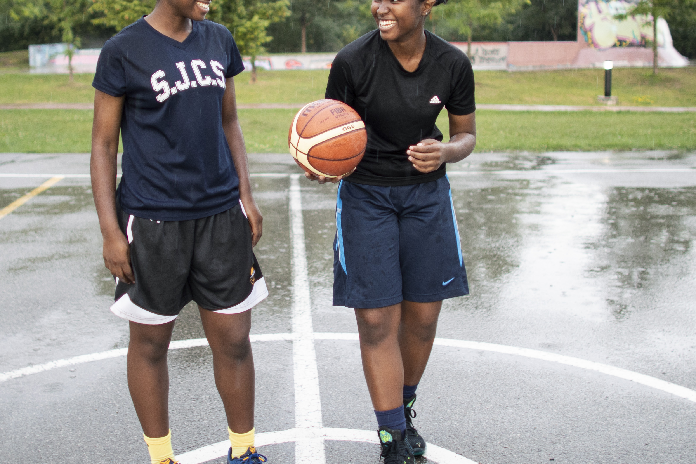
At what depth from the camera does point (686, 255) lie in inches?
296

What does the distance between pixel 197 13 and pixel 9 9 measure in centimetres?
4433

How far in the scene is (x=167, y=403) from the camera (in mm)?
3631

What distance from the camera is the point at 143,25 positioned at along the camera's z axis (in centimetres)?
308

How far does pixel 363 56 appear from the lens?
351 centimetres

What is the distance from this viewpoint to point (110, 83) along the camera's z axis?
9.78 ft

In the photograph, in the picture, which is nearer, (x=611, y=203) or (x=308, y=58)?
(x=611, y=203)

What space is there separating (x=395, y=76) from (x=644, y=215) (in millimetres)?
6349

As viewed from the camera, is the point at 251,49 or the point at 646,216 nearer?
the point at 646,216

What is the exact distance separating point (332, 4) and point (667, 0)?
22.3 m

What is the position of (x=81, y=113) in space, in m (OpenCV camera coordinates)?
(-7.02, -3.11, 21.56)

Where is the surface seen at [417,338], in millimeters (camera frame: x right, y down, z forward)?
(297, 458, 3716)

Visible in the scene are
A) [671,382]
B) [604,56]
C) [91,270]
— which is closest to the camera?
[671,382]

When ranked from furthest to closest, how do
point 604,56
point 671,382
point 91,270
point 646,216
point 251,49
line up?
point 604,56 > point 251,49 > point 646,216 > point 91,270 > point 671,382

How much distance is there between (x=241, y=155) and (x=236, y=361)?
0.83 meters

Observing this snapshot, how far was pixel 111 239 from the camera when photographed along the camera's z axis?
3.10m

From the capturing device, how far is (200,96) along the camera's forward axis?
3.12m

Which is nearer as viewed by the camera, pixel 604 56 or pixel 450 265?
pixel 450 265

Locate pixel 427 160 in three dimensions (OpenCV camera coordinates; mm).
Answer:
(308, -280, 3323)

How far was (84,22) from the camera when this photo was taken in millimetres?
46112

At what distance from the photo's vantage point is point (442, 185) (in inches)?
143

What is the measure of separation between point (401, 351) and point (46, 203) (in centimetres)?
666

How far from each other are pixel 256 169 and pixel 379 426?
859 cm
